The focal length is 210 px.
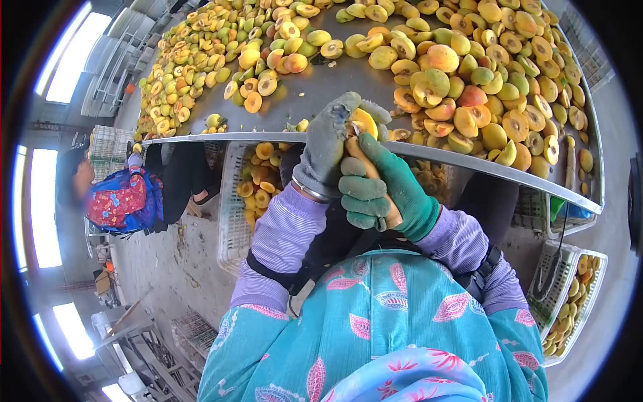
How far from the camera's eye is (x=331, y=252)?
43.7 cm

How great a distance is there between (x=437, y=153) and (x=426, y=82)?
0.146 metres

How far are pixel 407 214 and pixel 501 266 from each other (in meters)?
0.179

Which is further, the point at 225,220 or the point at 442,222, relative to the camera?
the point at 225,220

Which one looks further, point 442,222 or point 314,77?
point 314,77

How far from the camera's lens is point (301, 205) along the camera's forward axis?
273 millimetres

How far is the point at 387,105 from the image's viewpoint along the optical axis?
40.9 centimetres

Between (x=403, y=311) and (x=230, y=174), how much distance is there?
78.6 centimetres

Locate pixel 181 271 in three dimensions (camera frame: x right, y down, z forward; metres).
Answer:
(-1.201, 0.537, 1.285)

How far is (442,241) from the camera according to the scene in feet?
0.781

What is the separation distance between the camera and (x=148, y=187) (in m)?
0.727

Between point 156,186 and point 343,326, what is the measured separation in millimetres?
1100

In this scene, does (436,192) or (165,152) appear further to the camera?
(165,152)

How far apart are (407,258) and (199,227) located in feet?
4.527

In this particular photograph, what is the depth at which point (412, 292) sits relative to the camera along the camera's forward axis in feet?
0.731

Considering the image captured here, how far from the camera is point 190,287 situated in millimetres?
1245

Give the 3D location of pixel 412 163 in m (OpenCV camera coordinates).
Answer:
(0.262, -0.135, 0.614)

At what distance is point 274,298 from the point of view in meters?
0.260

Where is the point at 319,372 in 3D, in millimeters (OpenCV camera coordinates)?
(-9, 143, 134)

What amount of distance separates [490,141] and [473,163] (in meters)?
0.080

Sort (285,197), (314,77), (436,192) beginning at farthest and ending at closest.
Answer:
(436,192)
(314,77)
(285,197)

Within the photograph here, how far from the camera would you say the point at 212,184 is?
43.85 inches

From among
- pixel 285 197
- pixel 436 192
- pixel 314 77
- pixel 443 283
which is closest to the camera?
pixel 443 283
